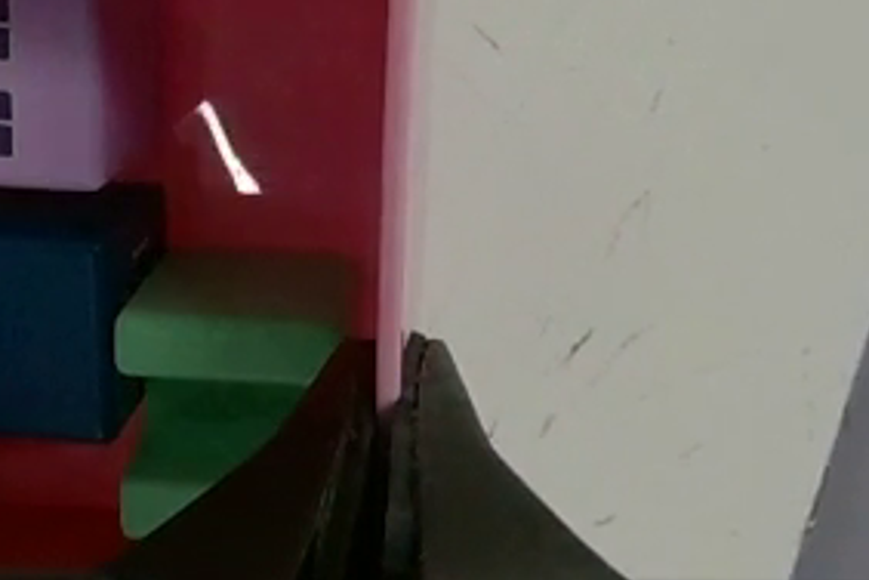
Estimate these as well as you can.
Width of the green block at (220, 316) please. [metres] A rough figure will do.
0.03 metres
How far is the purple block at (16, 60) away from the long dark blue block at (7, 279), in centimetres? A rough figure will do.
3 centimetres
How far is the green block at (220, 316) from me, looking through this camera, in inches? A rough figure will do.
6 inches
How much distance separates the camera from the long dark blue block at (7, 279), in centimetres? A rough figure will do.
15 centimetres
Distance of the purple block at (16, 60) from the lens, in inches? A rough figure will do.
6 inches
